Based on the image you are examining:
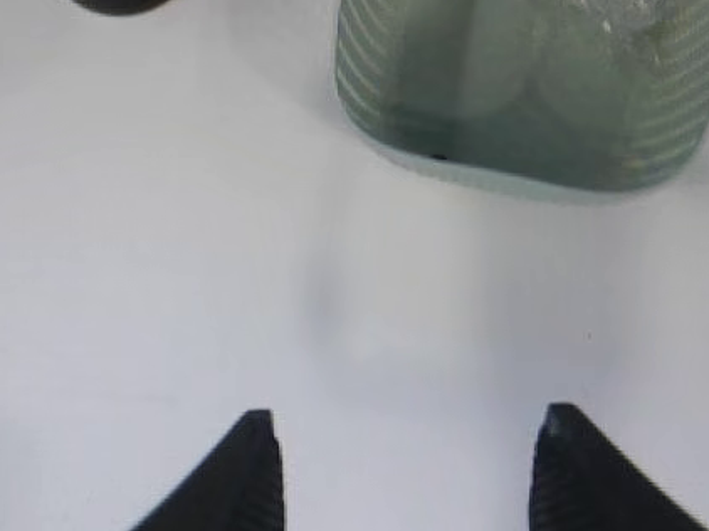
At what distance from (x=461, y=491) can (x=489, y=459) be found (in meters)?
0.02

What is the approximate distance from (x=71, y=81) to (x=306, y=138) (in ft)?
0.41

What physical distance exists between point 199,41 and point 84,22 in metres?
0.06

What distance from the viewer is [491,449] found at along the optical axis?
0.39 meters

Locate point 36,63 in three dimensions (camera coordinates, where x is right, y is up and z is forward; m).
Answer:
(-0.161, 0.103, 0.433)

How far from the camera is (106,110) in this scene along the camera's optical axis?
1.400 ft

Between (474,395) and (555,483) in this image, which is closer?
(555,483)

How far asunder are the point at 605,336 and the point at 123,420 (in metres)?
0.24

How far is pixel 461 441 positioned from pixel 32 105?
0.27 meters

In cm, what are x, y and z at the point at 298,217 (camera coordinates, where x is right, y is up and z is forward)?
(-2.8, 2.4, 41.1)

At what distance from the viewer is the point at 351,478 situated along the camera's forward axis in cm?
39.7

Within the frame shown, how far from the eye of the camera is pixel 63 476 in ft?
1.35

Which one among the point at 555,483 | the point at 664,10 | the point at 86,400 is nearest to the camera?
the point at 555,483

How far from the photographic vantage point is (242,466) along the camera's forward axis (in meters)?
0.10

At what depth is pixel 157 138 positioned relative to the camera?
16.63 inches

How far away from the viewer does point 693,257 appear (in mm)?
389

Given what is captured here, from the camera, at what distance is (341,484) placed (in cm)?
39.7

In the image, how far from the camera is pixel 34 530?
410 millimetres

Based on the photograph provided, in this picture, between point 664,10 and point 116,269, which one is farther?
point 116,269

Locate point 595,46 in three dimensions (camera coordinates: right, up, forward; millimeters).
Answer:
(118, 107, 397)

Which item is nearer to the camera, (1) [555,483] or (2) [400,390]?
(1) [555,483]

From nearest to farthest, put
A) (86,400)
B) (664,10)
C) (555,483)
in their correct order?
(555,483) → (664,10) → (86,400)

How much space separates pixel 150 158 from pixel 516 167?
0.600 ft
